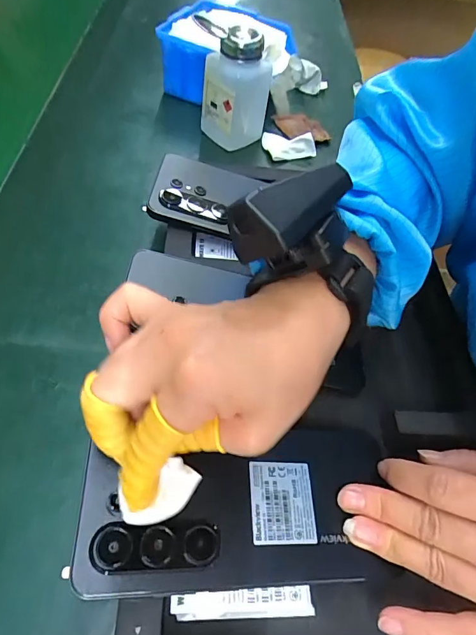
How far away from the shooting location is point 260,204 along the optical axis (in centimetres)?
18.1

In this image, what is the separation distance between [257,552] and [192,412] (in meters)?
0.09

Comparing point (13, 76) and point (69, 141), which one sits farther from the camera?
point (13, 76)

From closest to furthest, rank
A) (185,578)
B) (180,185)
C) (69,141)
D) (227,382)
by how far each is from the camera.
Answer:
(227,382) → (185,578) → (180,185) → (69,141)

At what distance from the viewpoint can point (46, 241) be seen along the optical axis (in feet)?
1.11

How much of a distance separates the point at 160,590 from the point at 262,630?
0.196 ft

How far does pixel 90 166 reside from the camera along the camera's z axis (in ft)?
1.32

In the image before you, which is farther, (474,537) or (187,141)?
(187,141)

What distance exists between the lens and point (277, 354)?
178 mm

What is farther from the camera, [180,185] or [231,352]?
[180,185]

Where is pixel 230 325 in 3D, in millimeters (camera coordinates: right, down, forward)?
(-3, 4, 182)

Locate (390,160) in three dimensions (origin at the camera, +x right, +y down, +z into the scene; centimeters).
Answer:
(9.5, -9.8, 25.2)

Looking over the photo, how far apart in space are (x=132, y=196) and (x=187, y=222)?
10.3cm

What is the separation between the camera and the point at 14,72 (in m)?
1.01

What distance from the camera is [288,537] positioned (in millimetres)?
207

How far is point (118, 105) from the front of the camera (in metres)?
0.48

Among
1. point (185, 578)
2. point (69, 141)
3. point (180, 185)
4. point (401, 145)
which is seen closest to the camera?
point (185, 578)

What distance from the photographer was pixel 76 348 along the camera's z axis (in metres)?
0.28

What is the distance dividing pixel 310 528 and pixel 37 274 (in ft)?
0.88

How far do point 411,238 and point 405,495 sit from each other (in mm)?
141

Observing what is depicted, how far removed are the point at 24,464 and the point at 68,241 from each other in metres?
0.19

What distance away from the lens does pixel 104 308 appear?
0.20 meters

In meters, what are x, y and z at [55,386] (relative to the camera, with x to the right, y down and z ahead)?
(-0.122, 0.046, 0.268)
